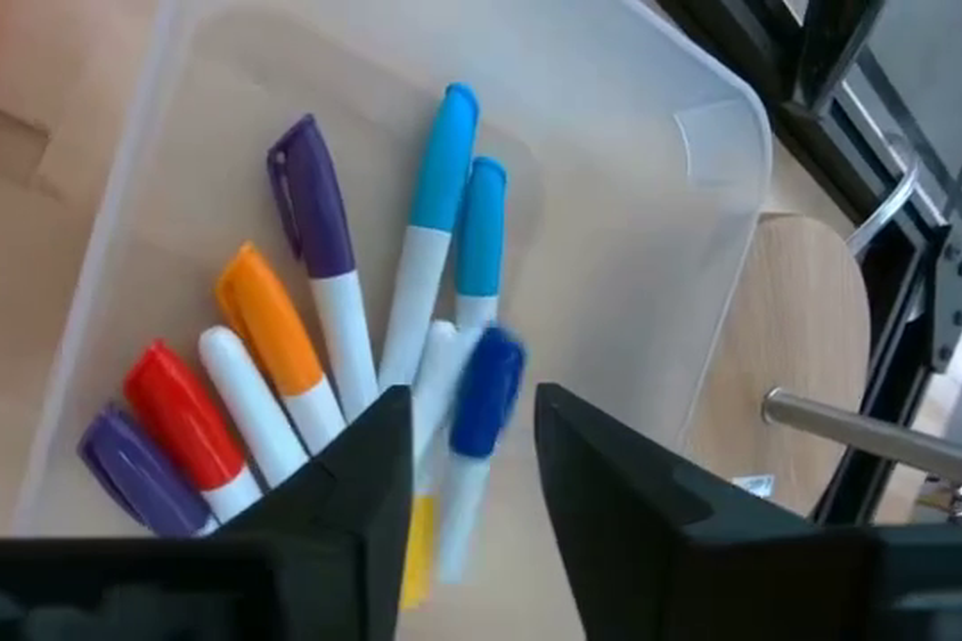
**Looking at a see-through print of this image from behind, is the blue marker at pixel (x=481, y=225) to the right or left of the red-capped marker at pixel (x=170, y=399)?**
left

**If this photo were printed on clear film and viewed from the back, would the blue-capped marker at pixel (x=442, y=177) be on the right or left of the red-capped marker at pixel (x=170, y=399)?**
left

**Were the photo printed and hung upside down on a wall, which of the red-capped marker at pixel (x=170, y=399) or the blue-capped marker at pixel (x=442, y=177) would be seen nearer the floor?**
the blue-capped marker

